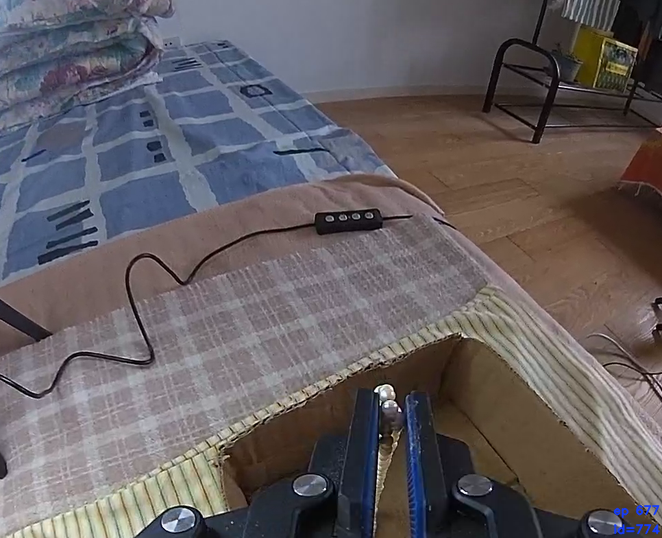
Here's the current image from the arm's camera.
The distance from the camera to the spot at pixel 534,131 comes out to 1586 millimeters.
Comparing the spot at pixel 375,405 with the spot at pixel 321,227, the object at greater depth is the spot at pixel 321,227.
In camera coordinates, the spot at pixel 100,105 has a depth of 760 millimeters.
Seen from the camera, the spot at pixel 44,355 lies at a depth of 292 millimeters.
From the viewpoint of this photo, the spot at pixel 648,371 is 681 millimeters away.
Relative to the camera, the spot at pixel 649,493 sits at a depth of 210 millimeters.
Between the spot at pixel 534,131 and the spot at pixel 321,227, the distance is 1552 millimeters.
